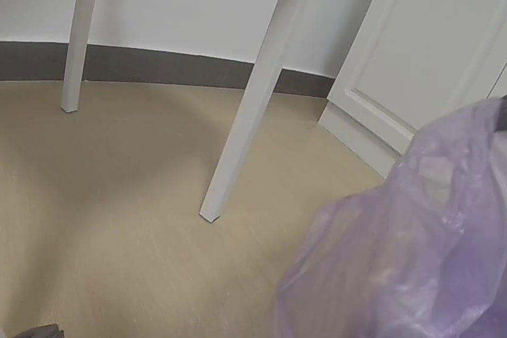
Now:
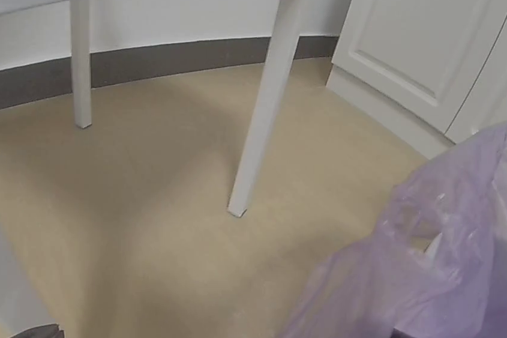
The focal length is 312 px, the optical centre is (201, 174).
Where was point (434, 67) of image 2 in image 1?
[427, 110]
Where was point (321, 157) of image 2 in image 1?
[303, 182]
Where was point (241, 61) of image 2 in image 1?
[237, 84]
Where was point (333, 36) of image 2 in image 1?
[331, 77]
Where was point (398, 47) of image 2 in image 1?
[393, 88]
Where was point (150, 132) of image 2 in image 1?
[134, 129]
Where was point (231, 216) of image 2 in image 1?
[202, 220]
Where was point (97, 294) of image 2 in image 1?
[42, 271]
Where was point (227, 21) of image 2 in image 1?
[229, 41]
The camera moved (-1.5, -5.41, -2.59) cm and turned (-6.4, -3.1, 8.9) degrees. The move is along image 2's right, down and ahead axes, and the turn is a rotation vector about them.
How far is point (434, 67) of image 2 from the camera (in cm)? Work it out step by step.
In image 1: (427, 110)
Lens distortion: too large to triangulate
Depth by eye ~ 62.6 cm
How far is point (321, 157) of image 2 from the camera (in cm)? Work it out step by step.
In image 1: (303, 182)
Lens distortion: small
Corrected for the turn = (303, 182) rotated by (6.4, 3.1, -8.9) degrees = (320, 129)
Disparity in y = 129 - 157 = -28 px
Pixels from centre = 129 - 174 = -45 px
Depth = (focal length * move down - pixels from centre * move ahead) / disparity = (312 * (-5.41) - (-45) * (-2.59)) / (-28) = (-1687.92 - 116.55) / (-28) = -1804.47 / (-28) = 64.4 cm
